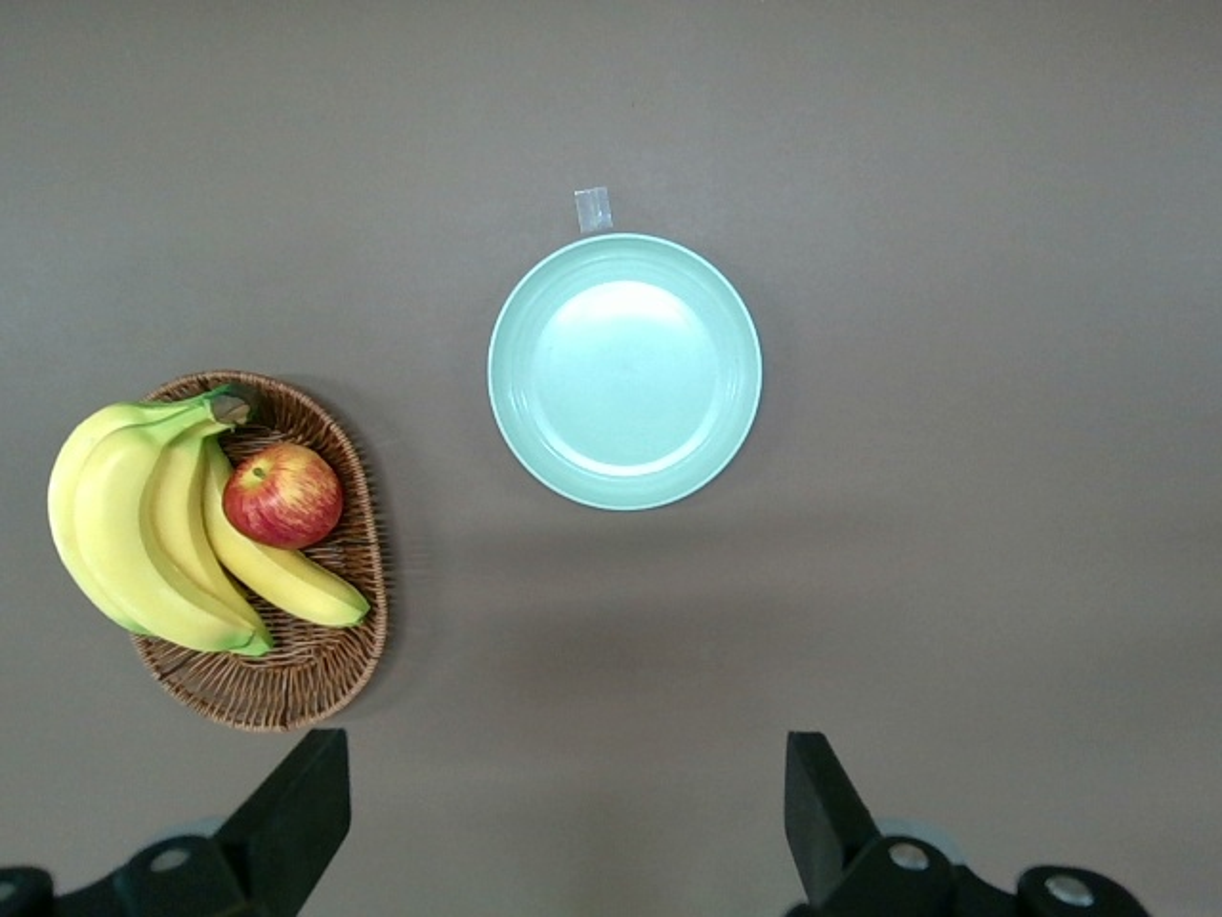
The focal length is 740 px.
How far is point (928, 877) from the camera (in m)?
0.099
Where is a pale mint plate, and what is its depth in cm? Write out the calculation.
Position in the image: (625, 367)
Opposite edges: (625, 234), (625, 509)
Size in pixels = 509 − 234 = 275 px
Actual size ≈ 19.8 cm
Distance = focal length × actual size ÷ size in pixels = 740 × 19.8 ÷ 275 = 53.3 cm
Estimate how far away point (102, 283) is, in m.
0.561
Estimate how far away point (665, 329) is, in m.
0.544
